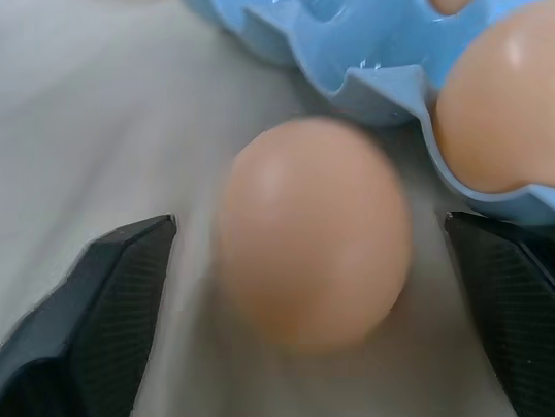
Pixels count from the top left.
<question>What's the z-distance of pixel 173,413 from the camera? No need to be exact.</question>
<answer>8 centimeters.</answer>
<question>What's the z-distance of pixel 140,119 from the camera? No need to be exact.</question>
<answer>14 centimeters.</answer>
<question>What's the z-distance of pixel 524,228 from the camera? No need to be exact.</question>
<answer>8 centimeters.</answer>
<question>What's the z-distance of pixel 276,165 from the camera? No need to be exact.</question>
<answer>8 centimeters.</answer>
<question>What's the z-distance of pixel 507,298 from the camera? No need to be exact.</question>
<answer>7 centimeters.</answer>
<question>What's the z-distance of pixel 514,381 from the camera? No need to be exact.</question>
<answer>7 centimeters.</answer>
